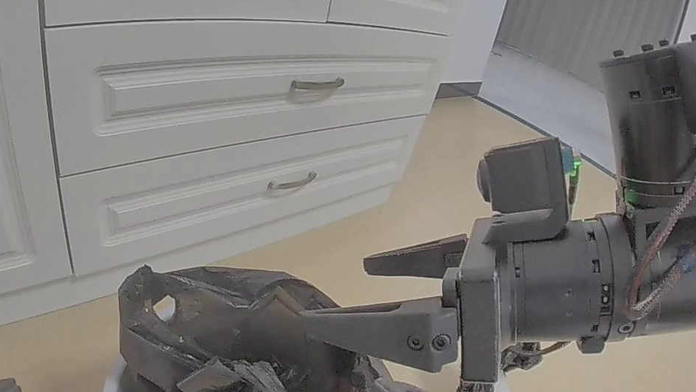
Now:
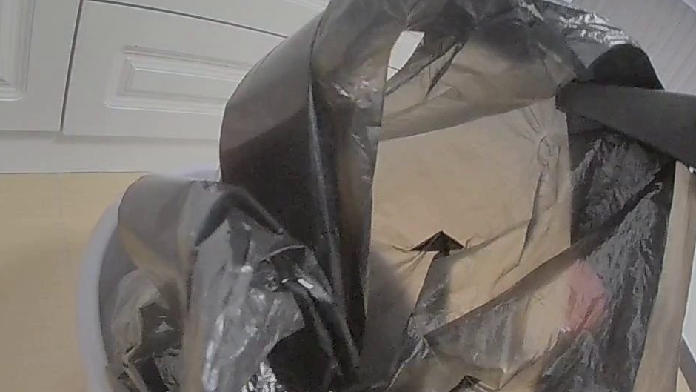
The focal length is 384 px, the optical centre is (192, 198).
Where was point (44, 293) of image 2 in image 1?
out of view
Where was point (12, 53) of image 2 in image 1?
[17, 231]
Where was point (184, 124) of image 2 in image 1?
[173, 239]
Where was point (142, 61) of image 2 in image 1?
[121, 205]
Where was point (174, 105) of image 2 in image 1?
[160, 227]
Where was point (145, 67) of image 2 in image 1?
[125, 208]
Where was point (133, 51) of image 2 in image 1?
[111, 200]
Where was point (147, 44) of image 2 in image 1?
[121, 192]
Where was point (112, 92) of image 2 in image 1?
[105, 234]
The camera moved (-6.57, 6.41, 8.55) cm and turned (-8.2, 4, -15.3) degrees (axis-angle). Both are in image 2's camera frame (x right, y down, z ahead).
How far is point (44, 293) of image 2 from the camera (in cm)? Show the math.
Same point in image 1: out of view, so can't triangulate
Depth by eye ~ 41.3 cm
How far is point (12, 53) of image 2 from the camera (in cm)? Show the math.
Same point in image 1: (17, 231)
Lens distortion: too large to triangulate
Depth by eye ~ 37.3 cm
